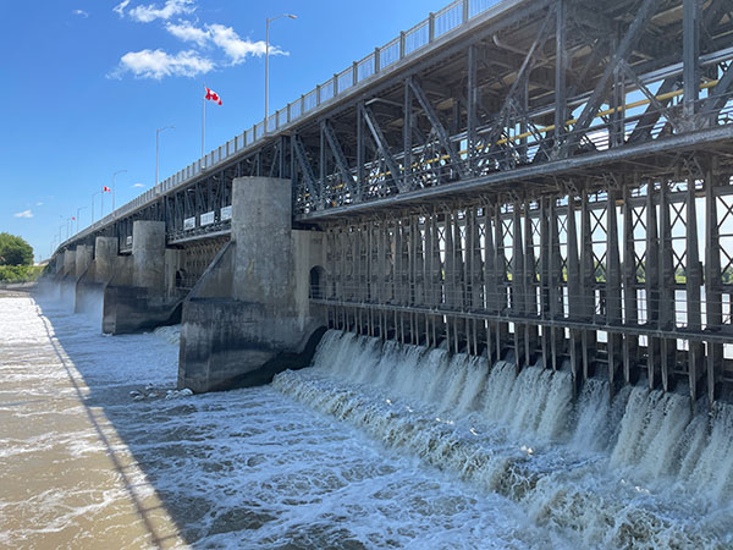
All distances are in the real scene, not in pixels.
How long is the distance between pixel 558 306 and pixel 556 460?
16.6 feet

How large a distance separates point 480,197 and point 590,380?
749cm

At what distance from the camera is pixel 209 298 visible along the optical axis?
24.7m

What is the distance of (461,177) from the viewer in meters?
16.7

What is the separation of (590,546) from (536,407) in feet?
16.3

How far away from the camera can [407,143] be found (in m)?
19.9

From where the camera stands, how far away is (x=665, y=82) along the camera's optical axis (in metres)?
14.6

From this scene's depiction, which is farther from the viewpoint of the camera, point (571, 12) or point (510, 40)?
point (510, 40)

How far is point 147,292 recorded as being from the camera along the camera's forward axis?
46125 millimetres

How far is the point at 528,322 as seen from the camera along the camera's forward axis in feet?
50.4

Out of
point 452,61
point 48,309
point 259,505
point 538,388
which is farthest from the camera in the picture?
point 48,309

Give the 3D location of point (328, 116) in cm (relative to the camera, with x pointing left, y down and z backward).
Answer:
(194, -797, -2536)

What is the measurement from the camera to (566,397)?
14.1 m

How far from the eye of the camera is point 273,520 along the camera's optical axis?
11.7 metres

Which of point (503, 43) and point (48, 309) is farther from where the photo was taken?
point (48, 309)

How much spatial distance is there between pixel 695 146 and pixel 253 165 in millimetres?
31174

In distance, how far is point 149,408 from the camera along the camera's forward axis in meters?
21.3

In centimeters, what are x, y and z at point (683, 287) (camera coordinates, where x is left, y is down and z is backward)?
(-802, 32, -1274)

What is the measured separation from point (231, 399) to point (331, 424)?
22.1 ft

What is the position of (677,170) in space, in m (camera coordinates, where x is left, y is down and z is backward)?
(-7.75, -2.61, -12.56)

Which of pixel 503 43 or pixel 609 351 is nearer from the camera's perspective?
pixel 609 351

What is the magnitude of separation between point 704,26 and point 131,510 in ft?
61.0

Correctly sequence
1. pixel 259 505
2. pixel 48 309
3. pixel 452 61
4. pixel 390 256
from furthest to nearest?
pixel 48 309
pixel 390 256
pixel 452 61
pixel 259 505
